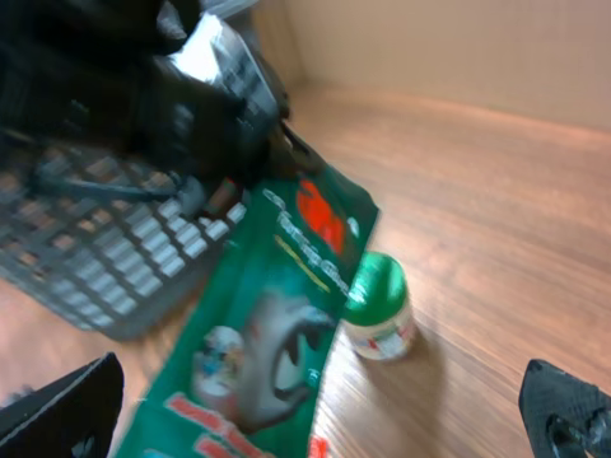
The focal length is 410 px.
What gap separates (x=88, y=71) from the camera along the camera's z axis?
0.585 feet

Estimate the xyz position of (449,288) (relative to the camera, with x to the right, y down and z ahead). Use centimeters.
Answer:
(15.2, 6.2, 42.7)

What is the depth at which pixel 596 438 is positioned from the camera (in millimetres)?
68

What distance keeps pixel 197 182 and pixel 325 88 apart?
28.96 inches

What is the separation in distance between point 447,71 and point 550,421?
69.4 cm

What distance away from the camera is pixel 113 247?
0.443m

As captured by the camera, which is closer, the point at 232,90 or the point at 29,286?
the point at 232,90

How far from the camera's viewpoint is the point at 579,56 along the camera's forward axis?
507mm

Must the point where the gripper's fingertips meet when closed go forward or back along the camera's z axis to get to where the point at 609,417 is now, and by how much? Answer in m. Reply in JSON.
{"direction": "back", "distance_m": 0.030}

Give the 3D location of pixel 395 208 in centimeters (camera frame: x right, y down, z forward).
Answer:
(12.0, -2.8, 54.8)

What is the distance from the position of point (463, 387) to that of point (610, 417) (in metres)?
0.313

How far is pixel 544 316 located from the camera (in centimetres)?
37.1

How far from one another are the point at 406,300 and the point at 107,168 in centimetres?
30.8

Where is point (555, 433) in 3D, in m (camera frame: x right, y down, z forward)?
(0.050, 0.041, 0.080)

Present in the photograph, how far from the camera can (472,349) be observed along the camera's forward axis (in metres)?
0.370

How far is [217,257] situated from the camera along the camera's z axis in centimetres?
55.7

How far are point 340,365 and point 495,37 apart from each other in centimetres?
50.7

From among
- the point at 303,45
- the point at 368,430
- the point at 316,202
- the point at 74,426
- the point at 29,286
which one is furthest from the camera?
the point at 303,45

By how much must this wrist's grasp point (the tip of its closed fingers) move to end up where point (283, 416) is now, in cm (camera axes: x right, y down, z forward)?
(-1.6, 7.2, 13.9)

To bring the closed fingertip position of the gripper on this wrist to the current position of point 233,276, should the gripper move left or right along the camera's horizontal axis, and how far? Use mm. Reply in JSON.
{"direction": "left", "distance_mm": 41}

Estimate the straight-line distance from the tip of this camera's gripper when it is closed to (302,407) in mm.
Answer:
167

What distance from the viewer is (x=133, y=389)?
45.4cm

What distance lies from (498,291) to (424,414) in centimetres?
14.6

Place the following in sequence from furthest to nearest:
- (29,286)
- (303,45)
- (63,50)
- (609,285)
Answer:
(303,45)
(29,286)
(609,285)
(63,50)

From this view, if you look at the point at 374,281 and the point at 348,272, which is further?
the point at 374,281

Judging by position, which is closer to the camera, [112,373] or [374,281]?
[112,373]

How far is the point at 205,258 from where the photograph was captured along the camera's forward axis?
54.3cm
